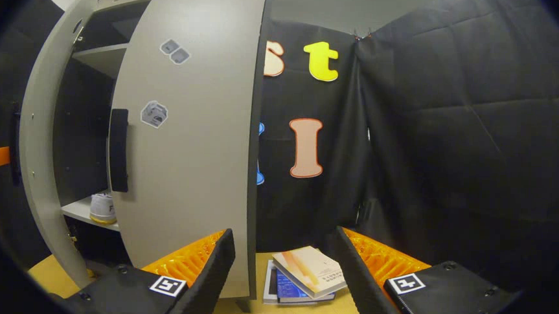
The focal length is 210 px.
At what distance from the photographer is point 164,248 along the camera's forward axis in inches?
12.52

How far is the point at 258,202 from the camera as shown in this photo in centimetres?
95.4

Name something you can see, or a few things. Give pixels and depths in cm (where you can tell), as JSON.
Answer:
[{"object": "tall grey wooden shoe cabinet", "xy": [192, 122], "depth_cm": 31.5}, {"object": "pale shelf", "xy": [85, 212]}]

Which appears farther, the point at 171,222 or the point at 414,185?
the point at 414,185

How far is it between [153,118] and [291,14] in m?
1.097

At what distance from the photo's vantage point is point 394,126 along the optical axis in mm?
775

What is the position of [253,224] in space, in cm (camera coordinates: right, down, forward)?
(-5.0, 14.8, 37.6)

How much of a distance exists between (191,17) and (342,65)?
0.920m

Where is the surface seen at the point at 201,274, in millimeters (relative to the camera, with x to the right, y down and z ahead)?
(-40, 70, 85)

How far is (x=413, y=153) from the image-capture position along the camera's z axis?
26.17 inches

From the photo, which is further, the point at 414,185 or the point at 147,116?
the point at 414,185

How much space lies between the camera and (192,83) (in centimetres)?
30.6

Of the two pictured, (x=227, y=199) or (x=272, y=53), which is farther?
(x=272, y=53)

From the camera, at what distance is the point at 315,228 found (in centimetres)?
102.1

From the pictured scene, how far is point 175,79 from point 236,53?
0.398 ft

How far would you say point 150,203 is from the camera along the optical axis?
303 millimetres

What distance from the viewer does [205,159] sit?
330mm

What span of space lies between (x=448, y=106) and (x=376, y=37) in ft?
2.082
